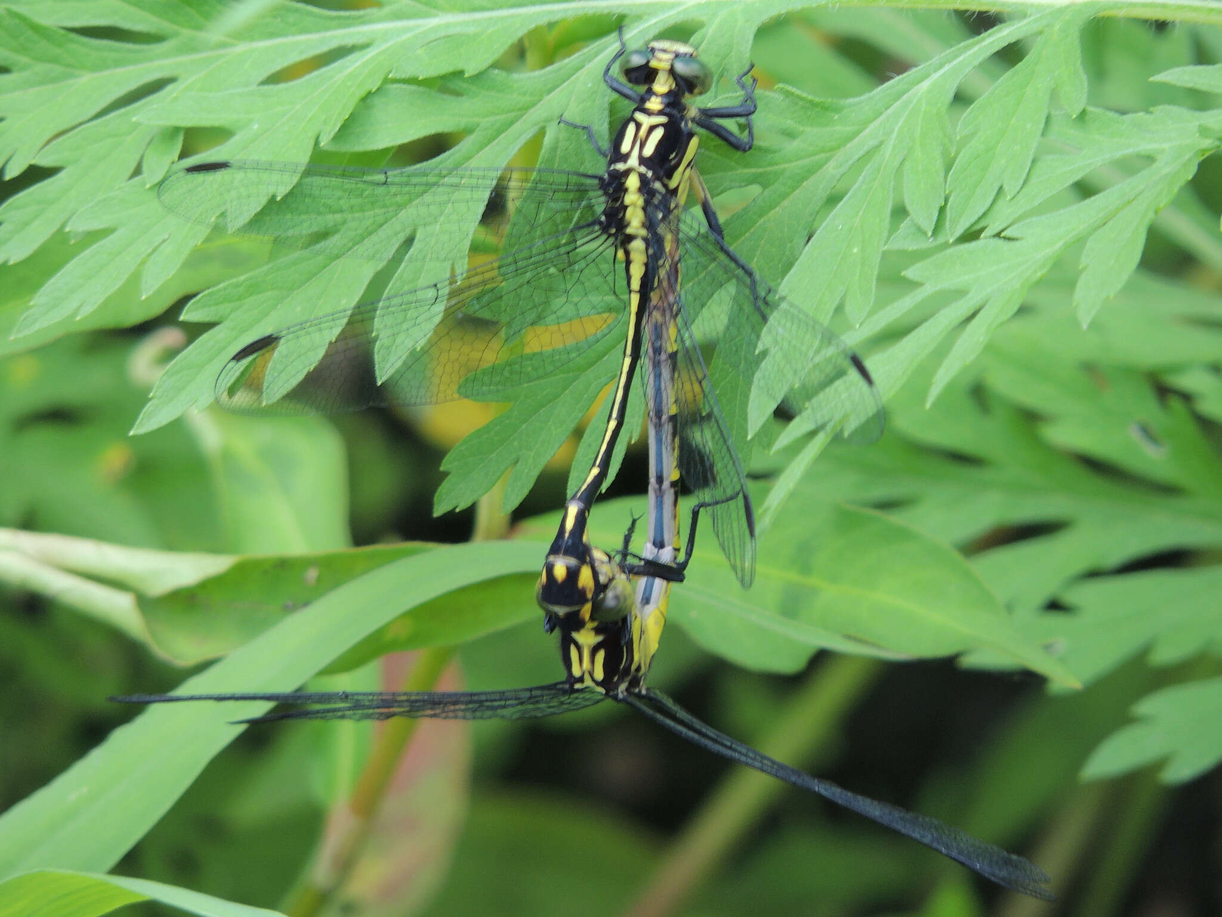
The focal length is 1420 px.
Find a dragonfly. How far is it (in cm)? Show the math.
Position in the image: (623, 682)
Edges: (117, 697), (1049, 880)
Apparent span = √((1049 - 117)² + (880 - 697)²) = 950 px
Real span ≈ 8.0 cm
Depth = focal length · real span / apparent span = 1420 · 8.0 / 950 = 12.0 cm
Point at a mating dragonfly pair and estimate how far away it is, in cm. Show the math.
Position in the image: (560, 332)
Edges: (398, 170), (1044, 897)
Apparent span = √((1044 - 398)² + (897 - 170)²) = 973 px
Real span ≈ 8.3 cm
Depth = focal length · real span / apparent span = 1420 · 8.3 / 973 = 12.1 cm
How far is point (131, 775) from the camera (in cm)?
11.9
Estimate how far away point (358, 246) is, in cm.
11.6
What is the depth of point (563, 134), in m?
0.119
